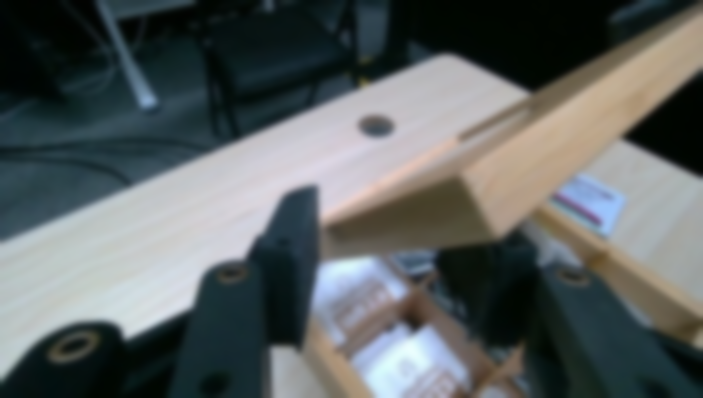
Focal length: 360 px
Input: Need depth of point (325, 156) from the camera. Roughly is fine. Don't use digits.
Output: Four hundred fifty millimetres.
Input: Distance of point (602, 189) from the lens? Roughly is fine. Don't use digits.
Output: Four hundred twenty millimetres.
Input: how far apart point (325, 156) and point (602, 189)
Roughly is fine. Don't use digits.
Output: Three hundred thirty-one millimetres.
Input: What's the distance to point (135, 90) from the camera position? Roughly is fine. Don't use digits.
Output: One thousand six hundred millimetres.
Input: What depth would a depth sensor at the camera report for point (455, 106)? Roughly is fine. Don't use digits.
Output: Five hundred thirty millimetres.
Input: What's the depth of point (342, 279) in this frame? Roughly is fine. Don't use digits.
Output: Two hundred sixty-three millimetres.
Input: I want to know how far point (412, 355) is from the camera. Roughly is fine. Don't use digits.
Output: Two hundred forty-four millimetres.
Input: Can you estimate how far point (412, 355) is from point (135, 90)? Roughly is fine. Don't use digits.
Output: One thousand seven hundred ninety-two millimetres.
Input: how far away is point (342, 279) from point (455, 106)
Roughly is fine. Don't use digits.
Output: Three hundred sixty-seven millimetres.
